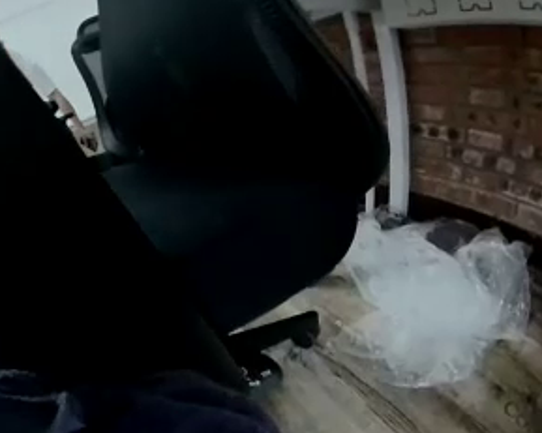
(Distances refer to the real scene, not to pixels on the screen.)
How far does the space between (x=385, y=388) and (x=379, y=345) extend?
3.99 inches

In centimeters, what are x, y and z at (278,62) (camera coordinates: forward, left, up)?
(20.4, -1.1, 10.6)

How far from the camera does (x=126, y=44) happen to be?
1.115 feet

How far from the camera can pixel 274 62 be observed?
0.676 ft

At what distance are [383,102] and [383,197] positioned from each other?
0.33 meters

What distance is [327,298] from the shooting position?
0.77 m

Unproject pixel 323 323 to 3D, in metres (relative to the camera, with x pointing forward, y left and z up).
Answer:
(0.693, -0.138, -0.248)

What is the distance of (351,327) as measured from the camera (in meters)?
0.67

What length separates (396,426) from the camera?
0.45 m

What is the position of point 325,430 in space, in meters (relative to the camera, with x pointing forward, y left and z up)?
(0.451, -0.130, -0.368)

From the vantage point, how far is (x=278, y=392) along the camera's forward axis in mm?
525

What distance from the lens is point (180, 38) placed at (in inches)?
10.22

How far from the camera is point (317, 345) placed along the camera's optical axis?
63.0 centimetres

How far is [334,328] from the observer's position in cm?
67.2
